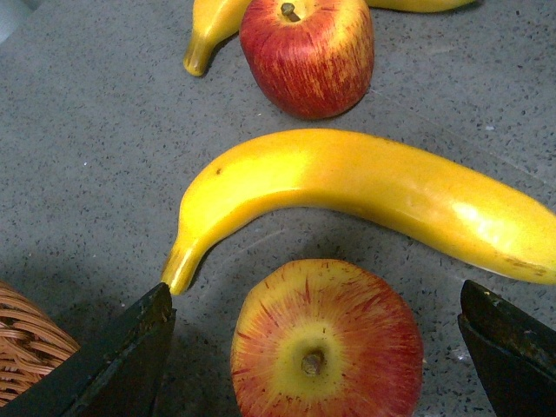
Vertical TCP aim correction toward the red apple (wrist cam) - down
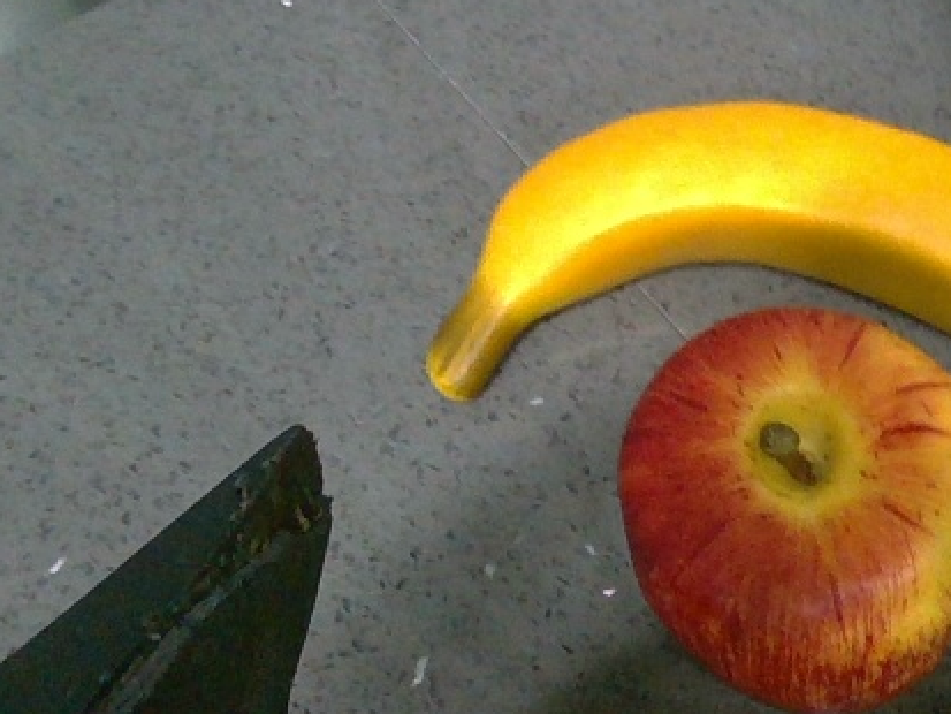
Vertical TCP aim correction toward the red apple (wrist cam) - down
